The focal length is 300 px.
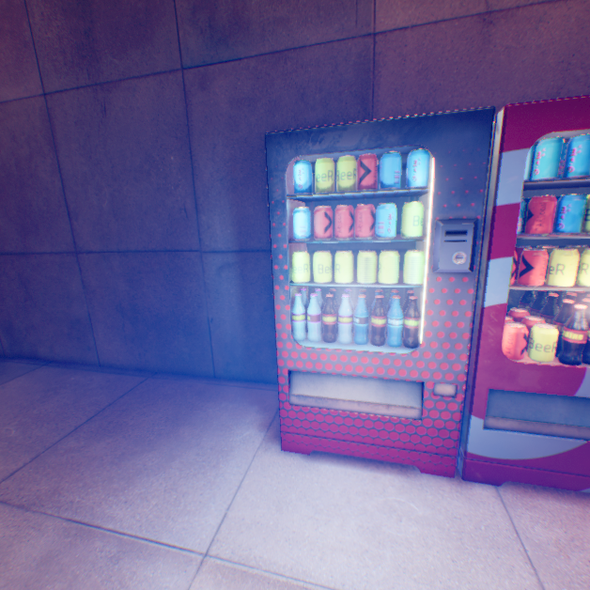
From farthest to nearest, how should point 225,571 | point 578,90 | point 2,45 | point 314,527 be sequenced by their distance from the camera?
point 2,45
point 578,90
point 314,527
point 225,571

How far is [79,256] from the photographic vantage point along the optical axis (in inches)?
126

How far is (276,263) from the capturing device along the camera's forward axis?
1.79m

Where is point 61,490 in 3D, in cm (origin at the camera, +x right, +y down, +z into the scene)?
(-144, 121, 183)

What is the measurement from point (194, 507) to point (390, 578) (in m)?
1.06

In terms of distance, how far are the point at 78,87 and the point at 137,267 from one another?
66.3 inches

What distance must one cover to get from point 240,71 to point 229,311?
2.00 metres

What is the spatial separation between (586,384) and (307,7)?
2951 mm

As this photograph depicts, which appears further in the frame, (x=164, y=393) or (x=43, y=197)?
(x=43, y=197)

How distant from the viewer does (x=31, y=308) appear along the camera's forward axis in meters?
3.55

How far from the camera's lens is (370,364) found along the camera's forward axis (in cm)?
180

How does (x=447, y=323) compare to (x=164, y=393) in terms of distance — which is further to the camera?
(x=164, y=393)

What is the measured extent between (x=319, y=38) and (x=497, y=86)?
1275 mm

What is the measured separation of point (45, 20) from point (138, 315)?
109 inches

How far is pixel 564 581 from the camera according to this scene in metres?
1.31

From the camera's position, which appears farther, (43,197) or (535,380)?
(43,197)

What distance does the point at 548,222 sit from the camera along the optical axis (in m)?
1.55

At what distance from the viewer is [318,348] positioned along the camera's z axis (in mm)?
1861

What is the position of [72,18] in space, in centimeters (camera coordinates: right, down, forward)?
(-193, -240, 260)

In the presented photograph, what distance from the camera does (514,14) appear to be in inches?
75.3

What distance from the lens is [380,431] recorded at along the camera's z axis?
6.20ft

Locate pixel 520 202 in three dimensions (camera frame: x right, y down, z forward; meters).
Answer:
(1.06, -0.43, 1.43)

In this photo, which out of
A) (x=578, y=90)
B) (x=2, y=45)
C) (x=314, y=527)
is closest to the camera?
(x=314, y=527)
